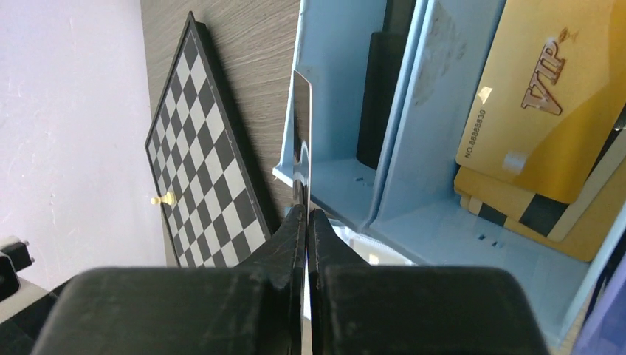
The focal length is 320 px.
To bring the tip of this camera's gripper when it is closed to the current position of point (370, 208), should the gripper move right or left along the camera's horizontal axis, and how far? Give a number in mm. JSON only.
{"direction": "right", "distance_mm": 28}

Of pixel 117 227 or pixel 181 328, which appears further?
pixel 117 227

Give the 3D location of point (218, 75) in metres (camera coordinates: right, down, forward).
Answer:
(-0.111, -0.119, 0.366)

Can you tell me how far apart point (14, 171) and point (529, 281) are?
74.5 centimetres

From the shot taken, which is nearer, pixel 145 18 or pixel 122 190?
pixel 145 18

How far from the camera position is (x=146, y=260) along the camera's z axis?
2.340ft

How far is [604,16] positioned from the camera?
119mm

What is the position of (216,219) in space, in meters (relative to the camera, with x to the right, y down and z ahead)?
(-0.122, 0.050, 0.395)

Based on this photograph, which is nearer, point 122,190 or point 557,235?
point 557,235

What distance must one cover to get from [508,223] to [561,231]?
21 mm

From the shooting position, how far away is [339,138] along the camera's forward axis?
21.0 cm

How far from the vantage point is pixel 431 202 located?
17.0 centimetres

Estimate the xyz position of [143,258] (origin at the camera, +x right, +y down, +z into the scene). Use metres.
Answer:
(-0.382, 0.178, 0.708)

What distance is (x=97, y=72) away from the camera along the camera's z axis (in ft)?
2.006

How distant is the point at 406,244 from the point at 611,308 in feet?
0.213

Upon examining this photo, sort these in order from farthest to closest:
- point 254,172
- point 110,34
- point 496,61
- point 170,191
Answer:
point 110,34 → point 170,191 → point 254,172 → point 496,61

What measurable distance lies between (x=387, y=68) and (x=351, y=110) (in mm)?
34

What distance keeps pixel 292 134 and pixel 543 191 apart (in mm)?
126

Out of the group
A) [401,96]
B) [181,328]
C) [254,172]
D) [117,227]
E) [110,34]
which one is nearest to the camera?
[181,328]

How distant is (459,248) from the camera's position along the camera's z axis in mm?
138

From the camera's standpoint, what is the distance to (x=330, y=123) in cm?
20.1

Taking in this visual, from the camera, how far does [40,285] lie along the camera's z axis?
592 millimetres

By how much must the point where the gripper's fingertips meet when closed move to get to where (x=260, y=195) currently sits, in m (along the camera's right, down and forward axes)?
(-0.052, 0.000, 0.172)

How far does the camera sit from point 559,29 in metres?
0.129

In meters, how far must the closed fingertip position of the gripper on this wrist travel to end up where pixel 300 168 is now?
0.022

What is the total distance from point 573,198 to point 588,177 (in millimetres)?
10

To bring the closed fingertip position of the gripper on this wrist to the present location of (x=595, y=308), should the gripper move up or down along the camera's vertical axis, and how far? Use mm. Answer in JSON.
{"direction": "down", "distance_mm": 20}
